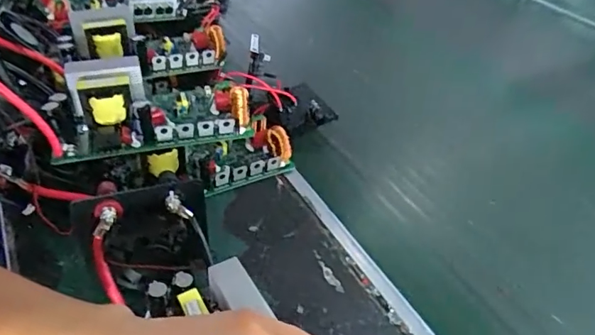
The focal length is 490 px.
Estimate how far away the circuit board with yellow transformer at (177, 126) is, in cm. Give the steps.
Endpoints: (51, 159), (250, 130)
Real size ≈ 20.2 cm
Size in the image = √((250 - 51)² + (159 - 130)²) = 201 px
Depth = focal length × real size / size in the image = 490 × 20.2 / 201 = 49.2 cm
